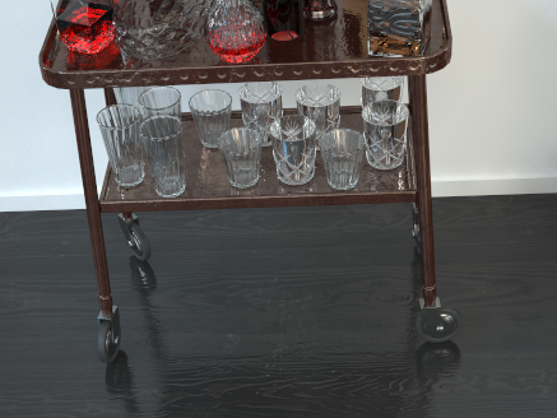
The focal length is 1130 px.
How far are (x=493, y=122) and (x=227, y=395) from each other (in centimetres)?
96

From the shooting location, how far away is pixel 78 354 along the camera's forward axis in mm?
2537

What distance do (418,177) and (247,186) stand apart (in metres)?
0.35

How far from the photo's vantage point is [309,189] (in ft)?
7.54

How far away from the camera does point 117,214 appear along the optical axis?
2744 mm

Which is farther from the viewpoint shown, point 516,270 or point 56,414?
point 516,270

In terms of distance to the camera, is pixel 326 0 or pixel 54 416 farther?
pixel 54 416

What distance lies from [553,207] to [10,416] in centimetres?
141

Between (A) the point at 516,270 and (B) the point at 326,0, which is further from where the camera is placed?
(A) the point at 516,270

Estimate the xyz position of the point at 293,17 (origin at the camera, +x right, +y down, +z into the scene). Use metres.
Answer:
(0.03, -0.35, 2.13)

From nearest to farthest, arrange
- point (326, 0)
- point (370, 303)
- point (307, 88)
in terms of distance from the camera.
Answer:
point (326, 0) < point (307, 88) < point (370, 303)

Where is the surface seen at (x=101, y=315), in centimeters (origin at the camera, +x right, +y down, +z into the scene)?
(-39, 23, 246)

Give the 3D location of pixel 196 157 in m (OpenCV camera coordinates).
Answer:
(-0.17, -0.11, 2.41)

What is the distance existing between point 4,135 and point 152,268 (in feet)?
1.66

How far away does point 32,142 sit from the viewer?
2856mm

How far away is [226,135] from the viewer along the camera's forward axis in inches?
90.9

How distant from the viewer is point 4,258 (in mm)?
2830

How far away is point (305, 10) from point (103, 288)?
2.39 feet

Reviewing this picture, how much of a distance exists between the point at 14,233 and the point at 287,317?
788mm

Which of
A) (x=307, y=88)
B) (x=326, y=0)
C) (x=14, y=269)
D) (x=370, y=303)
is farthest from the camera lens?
(x=14, y=269)

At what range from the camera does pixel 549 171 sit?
2.86 metres

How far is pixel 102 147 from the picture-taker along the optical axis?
2858mm

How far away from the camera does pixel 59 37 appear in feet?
7.30
